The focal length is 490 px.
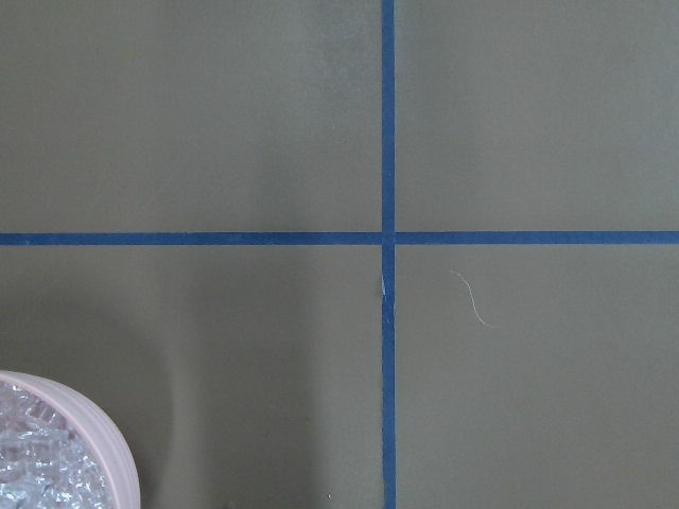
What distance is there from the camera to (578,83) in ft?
1.269

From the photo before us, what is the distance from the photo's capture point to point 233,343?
383mm

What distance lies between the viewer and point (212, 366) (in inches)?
15.04

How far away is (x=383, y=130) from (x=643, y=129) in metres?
0.203

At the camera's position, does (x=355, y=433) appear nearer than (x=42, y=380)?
No

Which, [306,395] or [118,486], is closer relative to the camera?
[118,486]

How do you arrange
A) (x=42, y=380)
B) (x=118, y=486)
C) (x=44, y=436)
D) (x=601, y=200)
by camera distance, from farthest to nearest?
(x=601, y=200)
(x=44, y=436)
(x=42, y=380)
(x=118, y=486)

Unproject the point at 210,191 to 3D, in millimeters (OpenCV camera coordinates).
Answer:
(-104, -49, 392)

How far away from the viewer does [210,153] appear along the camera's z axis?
0.395 meters

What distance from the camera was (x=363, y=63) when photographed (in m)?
0.395

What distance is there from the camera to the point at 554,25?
0.391 meters

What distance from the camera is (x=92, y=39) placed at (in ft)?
1.332

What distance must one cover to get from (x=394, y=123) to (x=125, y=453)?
12.00 inches

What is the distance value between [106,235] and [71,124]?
98mm

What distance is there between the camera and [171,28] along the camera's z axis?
0.404m

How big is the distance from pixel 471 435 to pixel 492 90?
0.880 feet

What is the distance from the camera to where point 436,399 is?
0.373m

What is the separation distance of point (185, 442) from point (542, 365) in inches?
11.02

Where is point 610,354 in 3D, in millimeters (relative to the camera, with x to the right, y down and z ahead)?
(204, 77, 371)

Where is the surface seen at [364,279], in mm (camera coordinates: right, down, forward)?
(18, 21, 382)

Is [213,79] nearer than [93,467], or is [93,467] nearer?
[93,467]

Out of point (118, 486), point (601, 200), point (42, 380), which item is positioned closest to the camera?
point (118, 486)

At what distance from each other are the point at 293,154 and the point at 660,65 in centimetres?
29.9
